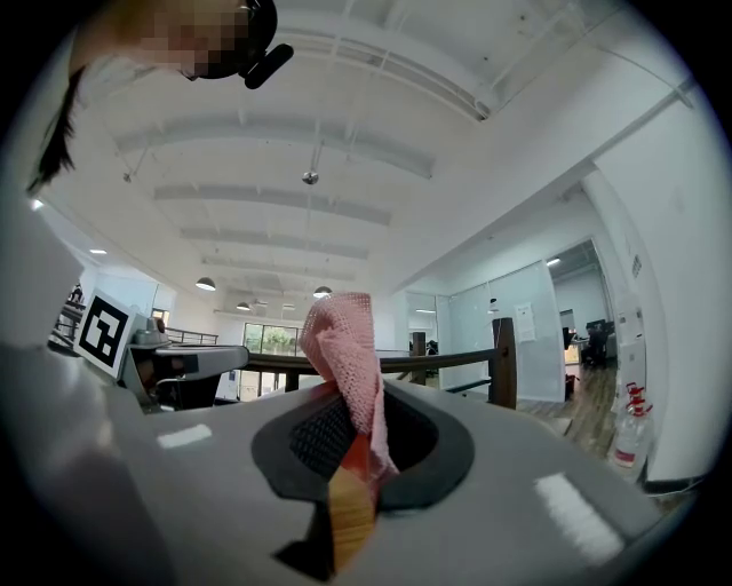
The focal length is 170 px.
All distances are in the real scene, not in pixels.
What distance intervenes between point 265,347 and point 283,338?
0.793 metres

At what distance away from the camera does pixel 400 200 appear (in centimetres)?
320.1

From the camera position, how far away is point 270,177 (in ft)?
8.455

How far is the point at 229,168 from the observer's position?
7.313 ft

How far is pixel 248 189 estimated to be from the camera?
107.48 inches

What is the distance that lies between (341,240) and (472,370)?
4504mm

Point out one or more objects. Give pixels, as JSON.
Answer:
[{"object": "pink cloth", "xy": [342, 340]}]

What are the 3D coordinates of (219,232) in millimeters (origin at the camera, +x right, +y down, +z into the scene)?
(-3884, -1622, 3654)

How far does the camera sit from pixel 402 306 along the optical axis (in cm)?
388.1

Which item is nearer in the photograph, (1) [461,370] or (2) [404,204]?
(2) [404,204]

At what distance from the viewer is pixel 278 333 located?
21.194ft

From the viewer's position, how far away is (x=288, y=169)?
2.465m

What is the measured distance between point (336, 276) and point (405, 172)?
407.9 cm

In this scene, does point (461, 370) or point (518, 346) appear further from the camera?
point (461, 370)

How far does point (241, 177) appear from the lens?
2.465 m

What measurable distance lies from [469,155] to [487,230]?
3.592 ft

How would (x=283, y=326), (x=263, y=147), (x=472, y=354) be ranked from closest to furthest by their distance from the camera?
(x=472, y=354), (x=263, y=147), (x=283, y=326)

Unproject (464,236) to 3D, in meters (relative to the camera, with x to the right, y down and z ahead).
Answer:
(1.142, -0.662, 1.779)
